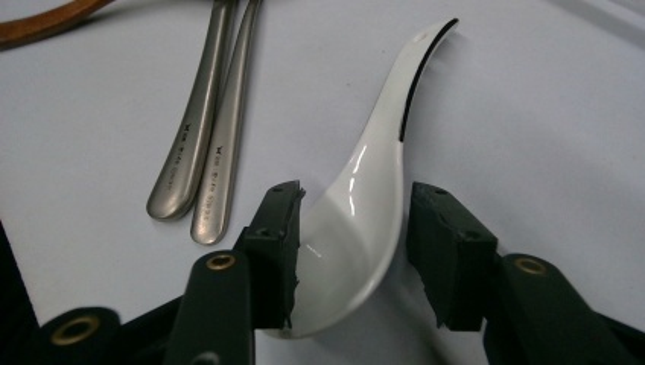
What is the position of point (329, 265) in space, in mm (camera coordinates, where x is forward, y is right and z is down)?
(90, 2, 23)

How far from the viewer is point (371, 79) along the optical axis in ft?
0.450

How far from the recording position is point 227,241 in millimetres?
117

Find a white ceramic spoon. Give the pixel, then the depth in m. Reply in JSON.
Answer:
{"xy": [381, 145], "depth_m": 0.098}

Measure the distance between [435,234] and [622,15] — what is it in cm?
13.5

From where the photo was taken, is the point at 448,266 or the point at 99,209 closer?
the point at 448,266

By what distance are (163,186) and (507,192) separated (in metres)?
0.122

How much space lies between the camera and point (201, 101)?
0.140m

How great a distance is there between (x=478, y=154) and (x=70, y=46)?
0.208 metres

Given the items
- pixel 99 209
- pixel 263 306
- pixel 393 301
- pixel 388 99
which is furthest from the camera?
pixel 99 209

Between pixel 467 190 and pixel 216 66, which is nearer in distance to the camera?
pixel 467 190

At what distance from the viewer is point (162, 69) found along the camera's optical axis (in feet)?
0.516

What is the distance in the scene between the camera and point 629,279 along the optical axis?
0.309 feet

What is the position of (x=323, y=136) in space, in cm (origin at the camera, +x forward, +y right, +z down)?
(12.9, 0.0, -1.8)

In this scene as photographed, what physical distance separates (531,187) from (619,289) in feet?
0.118

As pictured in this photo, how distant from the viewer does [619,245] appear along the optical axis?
0.098 metres

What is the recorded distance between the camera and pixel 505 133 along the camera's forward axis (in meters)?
0.118

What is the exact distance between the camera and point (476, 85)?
0.128m
